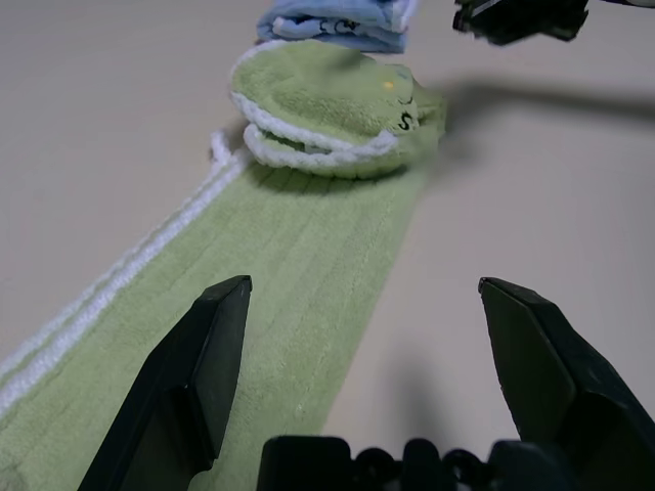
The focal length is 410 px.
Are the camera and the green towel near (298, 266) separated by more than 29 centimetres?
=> No.
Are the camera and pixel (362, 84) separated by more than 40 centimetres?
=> No.
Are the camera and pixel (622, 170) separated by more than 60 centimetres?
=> No.
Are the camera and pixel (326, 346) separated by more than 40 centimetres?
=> No.
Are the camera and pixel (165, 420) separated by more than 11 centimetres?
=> No.
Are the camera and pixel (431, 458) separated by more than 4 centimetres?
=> Yes.
